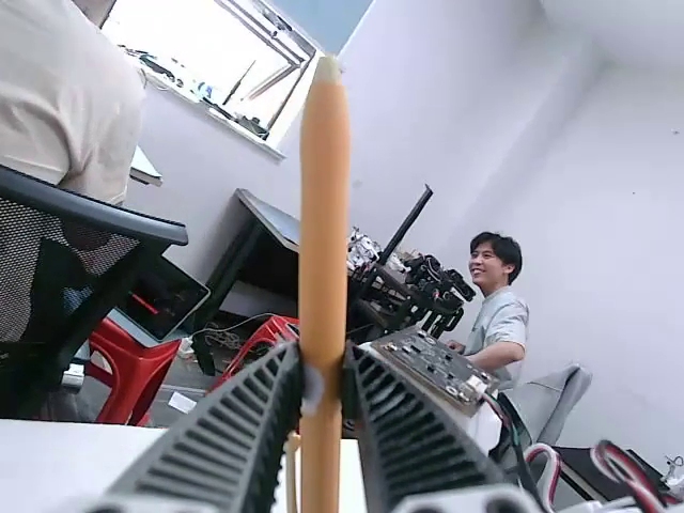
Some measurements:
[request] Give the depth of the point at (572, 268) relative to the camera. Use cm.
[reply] 235.5 cm.
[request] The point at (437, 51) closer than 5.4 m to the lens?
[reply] Yep.
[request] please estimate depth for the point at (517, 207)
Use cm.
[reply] 264.9 cm.
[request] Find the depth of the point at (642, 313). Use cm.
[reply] 209.4 cm.
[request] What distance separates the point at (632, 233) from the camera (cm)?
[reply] 223.0 cm.
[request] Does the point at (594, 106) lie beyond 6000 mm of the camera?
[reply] Nope.
